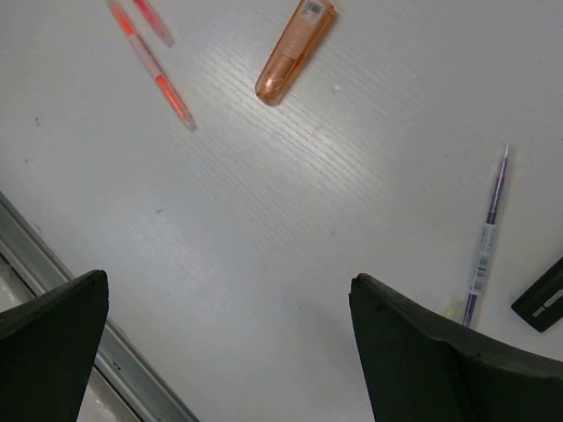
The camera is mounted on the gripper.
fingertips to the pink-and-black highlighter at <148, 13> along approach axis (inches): 11.7
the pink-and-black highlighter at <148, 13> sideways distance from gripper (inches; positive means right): -3.1
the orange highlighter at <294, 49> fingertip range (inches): 9.1
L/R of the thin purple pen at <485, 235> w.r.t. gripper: right
